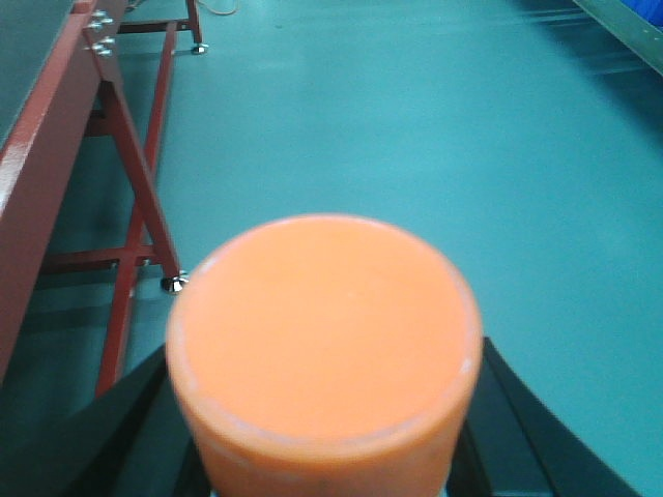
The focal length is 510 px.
Q1. From this vantage point, how far off is the spot at pixel (117,369)? Tell me briefly.
A1. Somewhere near 1.15 meters.

Q2. How much distance lies between the spot at pixel (150,261) and the spot at pixel (499,142), point to point? Tell me briefly.
A2. They're about 1.22 meters apart.

Q3. Where in the image do you see an orange cylinder, and how far from the camera (in m)?
A3. (323,331), 0.09 meters

